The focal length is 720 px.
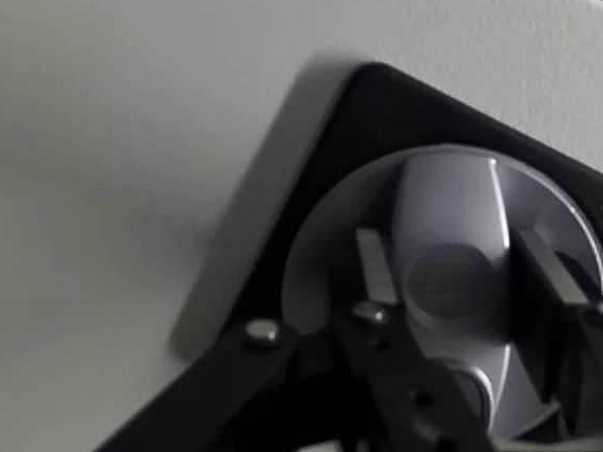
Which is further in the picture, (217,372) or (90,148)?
(90,148)

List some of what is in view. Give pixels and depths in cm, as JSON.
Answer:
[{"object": "black plate", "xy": [396, 107], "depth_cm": 17.3}, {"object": "door handle", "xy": [453, 222], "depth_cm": 16.2}]

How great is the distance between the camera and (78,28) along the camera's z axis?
172 millimetres

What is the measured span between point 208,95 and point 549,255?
0.088 m

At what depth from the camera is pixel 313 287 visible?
17.9 cm

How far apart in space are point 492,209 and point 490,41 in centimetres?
4.2

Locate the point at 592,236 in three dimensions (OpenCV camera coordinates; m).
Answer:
(0.070, 0.002, 0.173)

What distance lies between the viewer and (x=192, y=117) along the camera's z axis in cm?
17.7

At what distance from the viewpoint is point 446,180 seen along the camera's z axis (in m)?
0.167

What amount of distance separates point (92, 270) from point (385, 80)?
0.286 feet

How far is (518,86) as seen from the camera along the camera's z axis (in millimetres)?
174

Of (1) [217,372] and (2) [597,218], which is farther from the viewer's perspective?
(2) [597,218]

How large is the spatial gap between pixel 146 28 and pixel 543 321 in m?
0.112

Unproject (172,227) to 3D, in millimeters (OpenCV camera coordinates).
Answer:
(-32, 0, 182)

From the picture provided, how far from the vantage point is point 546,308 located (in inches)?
5.52

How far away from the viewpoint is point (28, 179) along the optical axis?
179 mm

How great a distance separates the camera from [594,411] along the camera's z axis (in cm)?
11.4
